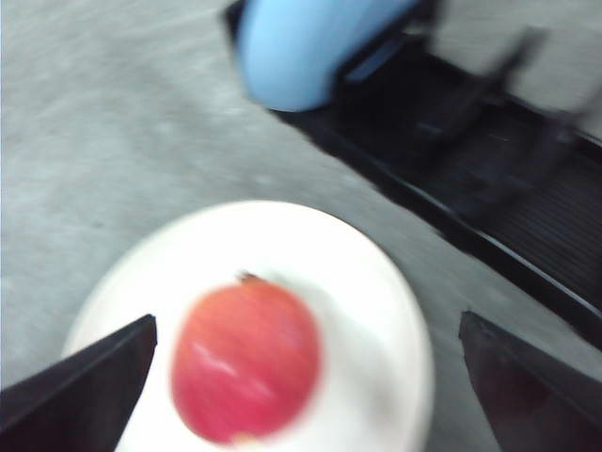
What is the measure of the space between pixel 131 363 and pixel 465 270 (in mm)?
214

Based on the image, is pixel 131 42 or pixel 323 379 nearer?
pixel 323 379

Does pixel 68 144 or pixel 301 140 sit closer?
pixel 301 140

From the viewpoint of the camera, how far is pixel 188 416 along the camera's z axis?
192mm

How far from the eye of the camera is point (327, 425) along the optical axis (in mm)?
233

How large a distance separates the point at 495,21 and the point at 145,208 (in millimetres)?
325

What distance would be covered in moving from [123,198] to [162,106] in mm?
91

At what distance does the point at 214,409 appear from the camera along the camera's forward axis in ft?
0.611

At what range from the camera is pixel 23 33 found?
436 millimetres

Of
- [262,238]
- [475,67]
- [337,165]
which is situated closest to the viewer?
[262,238]

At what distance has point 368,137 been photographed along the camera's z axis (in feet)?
0.988

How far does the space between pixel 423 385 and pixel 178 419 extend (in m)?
0.139

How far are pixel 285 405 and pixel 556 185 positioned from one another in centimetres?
21.7

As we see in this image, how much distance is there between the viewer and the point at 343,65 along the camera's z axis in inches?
10.37

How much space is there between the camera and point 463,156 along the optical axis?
0.287m

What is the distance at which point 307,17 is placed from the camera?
0.667 feet

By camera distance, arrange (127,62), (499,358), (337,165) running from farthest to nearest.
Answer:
(127,62), (337,165), (499,358)

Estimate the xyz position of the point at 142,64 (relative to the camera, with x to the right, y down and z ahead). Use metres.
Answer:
(-0.152, -0.146, 0.391)

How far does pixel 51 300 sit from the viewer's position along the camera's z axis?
29.0 cm

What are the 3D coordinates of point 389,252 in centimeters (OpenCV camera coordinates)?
(5.3, 1.8, 27.7)

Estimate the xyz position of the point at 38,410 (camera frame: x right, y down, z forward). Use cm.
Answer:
(-4.8, 3.3, 7.6)

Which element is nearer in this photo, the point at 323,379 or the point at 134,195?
the point at 323,379

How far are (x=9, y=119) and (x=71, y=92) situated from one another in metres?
0.057
